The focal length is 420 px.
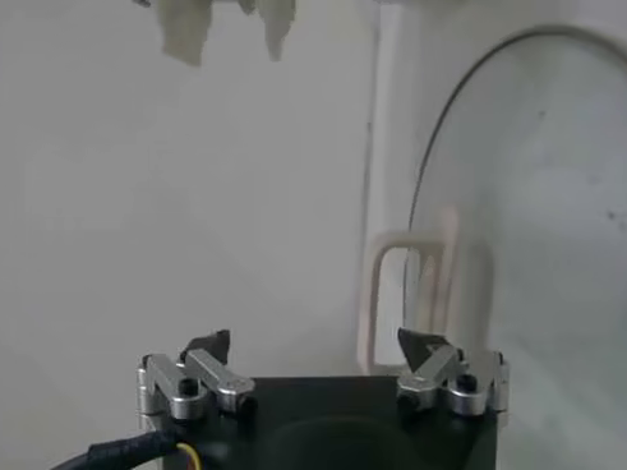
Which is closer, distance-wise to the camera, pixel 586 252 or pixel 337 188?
pixel 586 252

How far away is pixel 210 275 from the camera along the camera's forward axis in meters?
0.621

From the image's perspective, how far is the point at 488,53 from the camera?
25.8 centimetres

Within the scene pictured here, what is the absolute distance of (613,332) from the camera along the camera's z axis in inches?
6.21

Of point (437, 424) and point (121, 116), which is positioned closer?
point (437, 424)

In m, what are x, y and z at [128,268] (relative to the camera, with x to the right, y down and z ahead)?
(-0.276, 0.050, 0.609)

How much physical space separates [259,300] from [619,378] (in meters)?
0.520

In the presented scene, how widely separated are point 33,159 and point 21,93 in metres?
0.088

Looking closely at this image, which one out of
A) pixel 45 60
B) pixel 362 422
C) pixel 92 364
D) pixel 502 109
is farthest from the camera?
pixel 92 364

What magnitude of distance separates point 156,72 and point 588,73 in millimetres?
528

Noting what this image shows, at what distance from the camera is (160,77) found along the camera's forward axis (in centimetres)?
56.3

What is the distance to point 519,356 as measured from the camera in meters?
0.215

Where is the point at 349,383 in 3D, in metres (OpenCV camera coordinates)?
(0.014, 0.060, 0.171)

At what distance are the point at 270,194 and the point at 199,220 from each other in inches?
4.28

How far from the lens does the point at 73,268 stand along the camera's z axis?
0.602 metres

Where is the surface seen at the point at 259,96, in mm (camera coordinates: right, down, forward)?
(-75, -191, 580)

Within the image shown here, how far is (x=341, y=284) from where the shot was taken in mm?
643

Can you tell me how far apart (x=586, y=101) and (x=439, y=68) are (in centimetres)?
18.1

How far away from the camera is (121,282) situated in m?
0.611

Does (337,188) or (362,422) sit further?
(337,188)

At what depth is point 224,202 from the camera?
0.604m

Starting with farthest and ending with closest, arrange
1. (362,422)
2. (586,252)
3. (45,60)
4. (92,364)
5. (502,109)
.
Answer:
(92,364), (45,60), (502,109), (586,252), (362,422)

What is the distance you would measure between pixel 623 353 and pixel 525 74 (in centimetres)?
13.6
